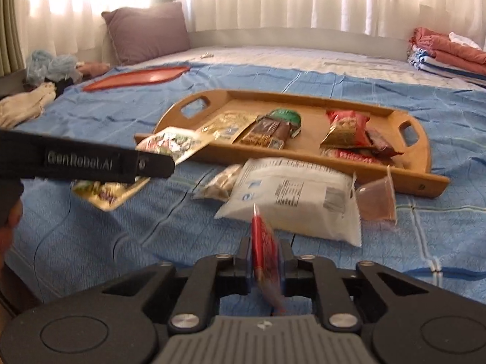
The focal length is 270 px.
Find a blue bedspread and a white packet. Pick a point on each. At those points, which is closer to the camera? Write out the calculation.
Blue bedspread: at (485, 240), depth ~ 17.5 cm
White packet: at (301, 198), depth ~ 20.7 cm
Depths: 17.5 < 20.7
Closer to the camera: blue bedspread
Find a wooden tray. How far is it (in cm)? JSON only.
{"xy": [412, 177], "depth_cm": 24.3}
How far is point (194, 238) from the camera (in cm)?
20.1
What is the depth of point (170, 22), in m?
1.47
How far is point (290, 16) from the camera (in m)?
1.51
